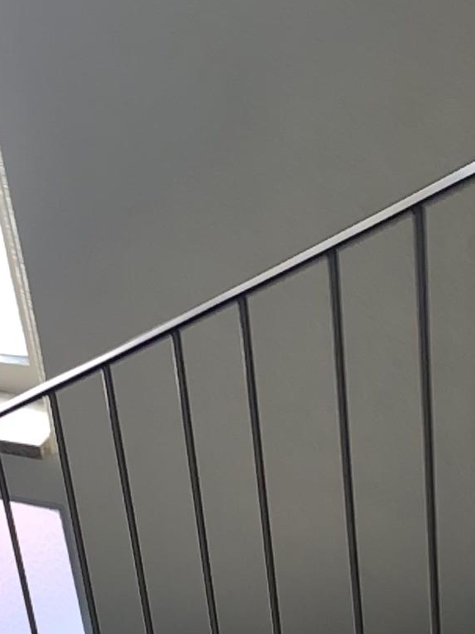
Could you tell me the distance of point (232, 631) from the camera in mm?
2689

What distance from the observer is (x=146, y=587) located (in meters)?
2.78

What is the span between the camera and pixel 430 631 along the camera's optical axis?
203cm

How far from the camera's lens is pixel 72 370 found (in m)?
2.53

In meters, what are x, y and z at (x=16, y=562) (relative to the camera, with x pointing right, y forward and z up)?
(-0.49, 2.86, -0.54)

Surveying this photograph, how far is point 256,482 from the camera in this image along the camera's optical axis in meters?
2.60

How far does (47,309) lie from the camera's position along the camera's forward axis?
265cm

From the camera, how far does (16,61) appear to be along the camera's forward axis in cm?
242

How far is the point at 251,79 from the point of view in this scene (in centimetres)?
223

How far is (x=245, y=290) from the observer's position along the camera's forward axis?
2412mm
